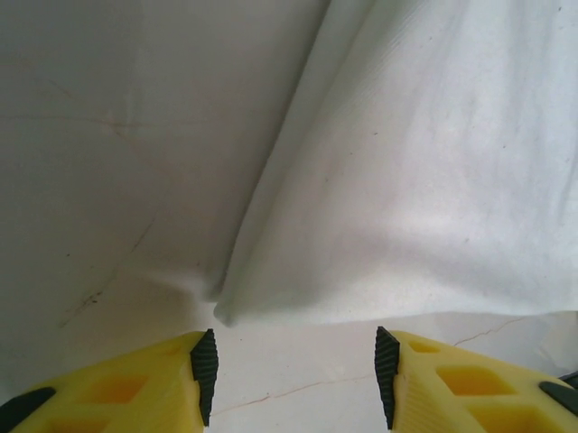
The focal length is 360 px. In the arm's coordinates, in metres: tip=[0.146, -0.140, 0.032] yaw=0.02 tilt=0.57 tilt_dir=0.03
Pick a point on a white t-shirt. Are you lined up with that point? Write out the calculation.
White t-shirt: at (424, 207)
Going straight down, the gripper lands at: (262, 309)
Error right in the image ~ 0.066 m
Error up in the image ~ 0.019 m
Image right, in the arm's axes = (cos(yaw), sin(yaw)) = (cos(0.02), sin(0.02)) = (1.000, 0.020)
Image up, in the arm's axes = (-sin(yaw), cos(yaw)) = (-0.020, 1.000)
Move = error right * image right + error up * image up = 0.066 * (1.000, 0.020) + 0.019 * (-0.020, 1.000) = (0.066, 0.020) m
Target = tip + move = (0.146, -0.140) + (0.066, 0.020) = (0.212, -0.120) m
Distance to move = sqrt(0.066**2 + 0.020**2) = 0.069 m
Lined up (within 0.02 m)? 0.069 >= 0.02, so no
